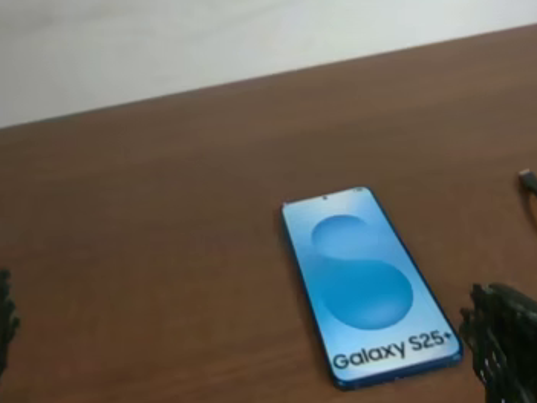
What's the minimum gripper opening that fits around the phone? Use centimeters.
7
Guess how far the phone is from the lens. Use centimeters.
28
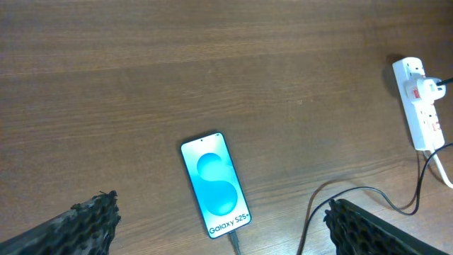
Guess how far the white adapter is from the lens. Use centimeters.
46
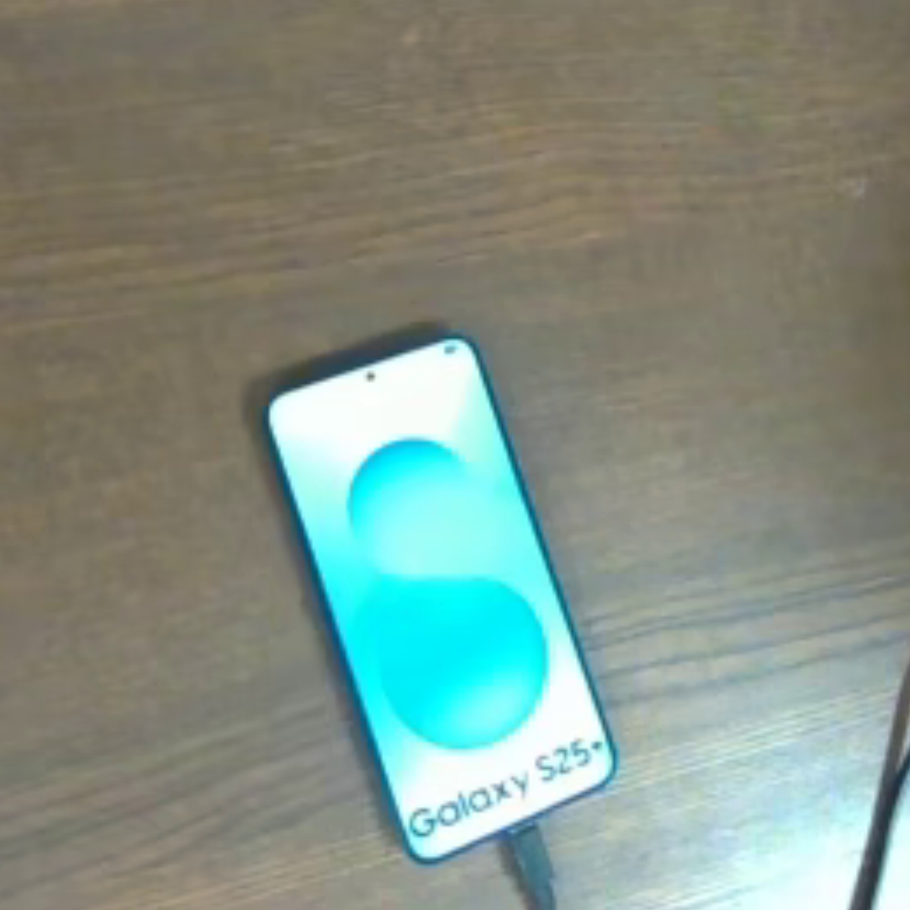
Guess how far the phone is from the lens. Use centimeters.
37
